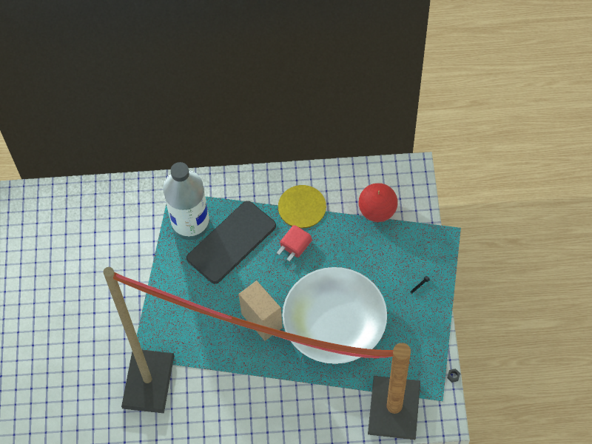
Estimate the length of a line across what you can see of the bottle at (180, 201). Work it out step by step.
Real size ~ 6.7 cm
Edges: (166, 205), (204, 196)
Apparent size = sqrt((204 - 166)**2 + (205 - 196)**2) = 39 px
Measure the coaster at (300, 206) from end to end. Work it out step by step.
Real size ~ 8.5 cm
Edges: (278, 206), (325, 206)
Apparent size = 325 - 278 = 47 px
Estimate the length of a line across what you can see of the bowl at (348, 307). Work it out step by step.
Real size ~ 17.2 cm
Edges: (288, 294), (386, 316)
Apparent size = sqrt((386 - 288)**2 + (316 - 294)**2) = 100 px
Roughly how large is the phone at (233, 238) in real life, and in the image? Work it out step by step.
Real size ~ 16.0 cm
Edges: (199, 272), (262, 211)
Apparent size = sqrt((262 - 199)**2 + (272 - 211)**2) = 88 px
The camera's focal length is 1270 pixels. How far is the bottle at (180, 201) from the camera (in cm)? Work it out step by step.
Distance = focal length * real size / apparent size = 1270 * 6.7 / 39 = 218.2 cm
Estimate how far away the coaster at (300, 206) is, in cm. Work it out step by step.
Distance = focal length * real size / apparent size = 1270 * 8.5 / 47 = 229.7 cm
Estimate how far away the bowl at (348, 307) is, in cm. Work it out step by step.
Distance = focal length * real size / apparent size = 1270 * 17.2 / 100 = 218.4 cm
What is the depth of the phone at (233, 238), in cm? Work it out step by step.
Distance = focal length * real size / apparent size = 1270 * 16.0 / 88 = 230.9 cm
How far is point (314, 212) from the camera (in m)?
2.279
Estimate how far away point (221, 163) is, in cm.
276.2
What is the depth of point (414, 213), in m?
2.279
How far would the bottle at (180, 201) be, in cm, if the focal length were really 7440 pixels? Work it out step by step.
Distance = focal length * real size / apparent size = 7440 * 6.7 / 39 = 1278.2 cm
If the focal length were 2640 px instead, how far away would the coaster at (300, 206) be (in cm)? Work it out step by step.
Distance = focal length * real size / apparent size = 2640 * 8.5 / 47 = 477.4 cm
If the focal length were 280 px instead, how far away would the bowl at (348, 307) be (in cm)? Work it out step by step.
Distance = focal length * real size / apparent size = 280 * 17.2 / 100 = 48.2 cm
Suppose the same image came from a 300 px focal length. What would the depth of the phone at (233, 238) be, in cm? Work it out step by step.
Distance = focal length * real size / apparent size = 300 * 16.0 / 88 = 54.5 cm
